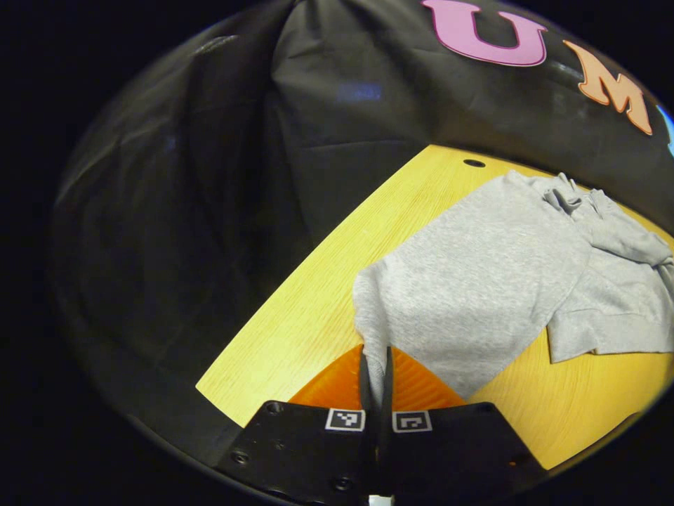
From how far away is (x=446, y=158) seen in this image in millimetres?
435

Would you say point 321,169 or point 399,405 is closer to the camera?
point 399,405

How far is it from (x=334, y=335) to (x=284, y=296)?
2.55 inches

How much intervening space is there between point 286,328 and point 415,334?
10.1cm

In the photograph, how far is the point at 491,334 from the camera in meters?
0.119

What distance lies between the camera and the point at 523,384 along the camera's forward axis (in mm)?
87

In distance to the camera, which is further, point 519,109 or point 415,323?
point 519,109

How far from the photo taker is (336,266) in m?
0.219

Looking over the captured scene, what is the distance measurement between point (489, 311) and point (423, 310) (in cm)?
5.2

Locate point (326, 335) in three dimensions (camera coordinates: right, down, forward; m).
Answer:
(-0.010, 0.071, 0.161)

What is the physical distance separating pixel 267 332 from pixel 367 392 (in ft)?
0.375

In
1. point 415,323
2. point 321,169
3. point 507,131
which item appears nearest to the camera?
point 415,323

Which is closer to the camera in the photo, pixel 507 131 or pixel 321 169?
pixel 507 131

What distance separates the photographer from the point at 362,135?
0.526 meters

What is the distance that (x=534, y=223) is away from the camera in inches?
7.49

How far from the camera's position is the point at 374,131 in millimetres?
512

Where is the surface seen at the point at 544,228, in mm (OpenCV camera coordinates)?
(238, -35, 178)

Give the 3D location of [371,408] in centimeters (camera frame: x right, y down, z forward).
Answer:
(1.0, 7.2, 7.1)

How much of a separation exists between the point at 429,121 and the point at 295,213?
0.506m

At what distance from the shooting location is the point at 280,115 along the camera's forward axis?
48.9cm

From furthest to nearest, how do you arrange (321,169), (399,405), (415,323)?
(321,169) → (415,323) → (399,405)

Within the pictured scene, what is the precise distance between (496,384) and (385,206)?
0.263m

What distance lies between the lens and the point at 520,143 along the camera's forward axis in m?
0.358
